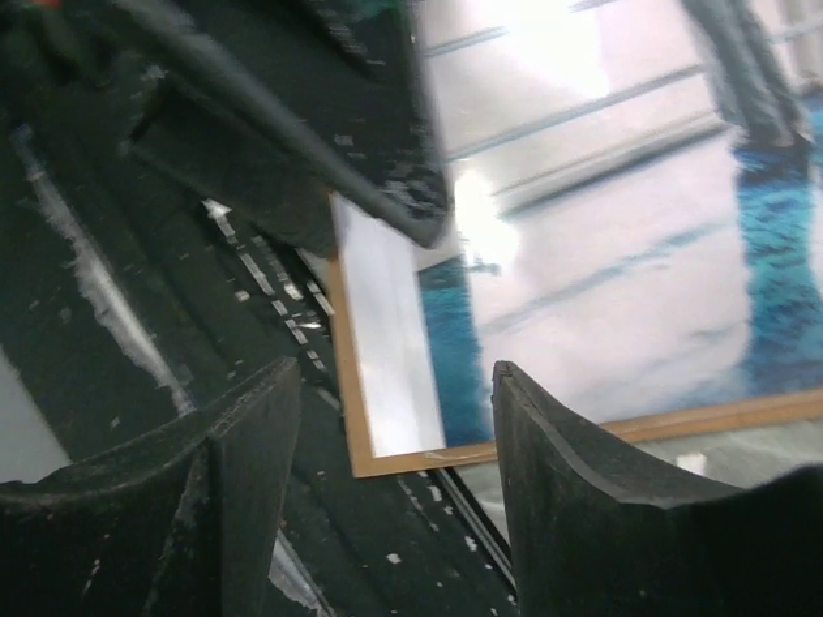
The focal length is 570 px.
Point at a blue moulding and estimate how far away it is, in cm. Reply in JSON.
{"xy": [445, 294], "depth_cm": 21.5}
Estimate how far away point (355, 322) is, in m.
0.217
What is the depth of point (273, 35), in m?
0.104
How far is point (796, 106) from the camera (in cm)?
20.6
